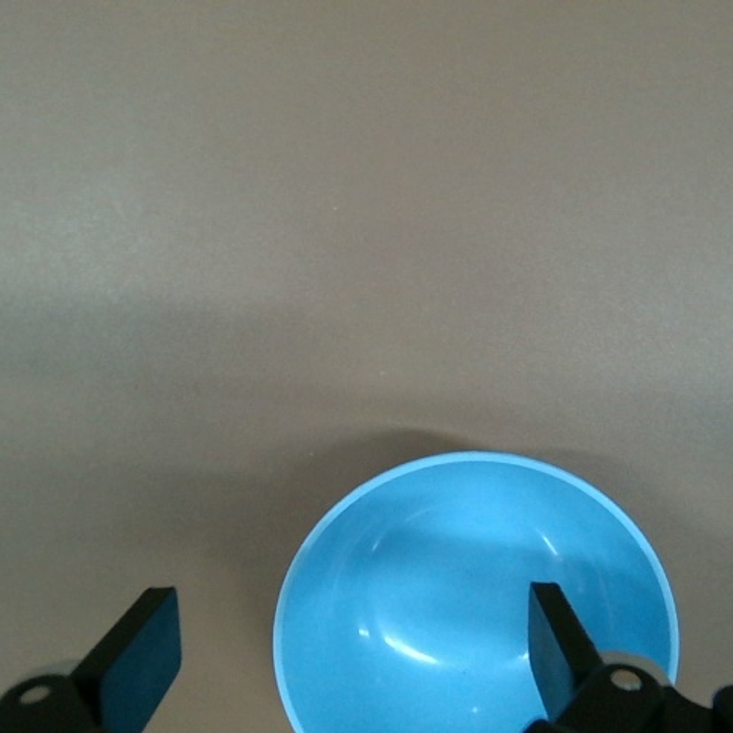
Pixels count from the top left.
How far across, left or right, is the blue bowl seen at column 400, row 622 from the jaws?

right by 1.3cm

Am I supposed to move up or down in my camera frame to point at the blue bowl seen at column 400, row 622?

down

Ignoring left-right and up-down, how far ahead of the fingers along the tool axis is the blue bowl seen at column 400, row 622?

about 7.5cm

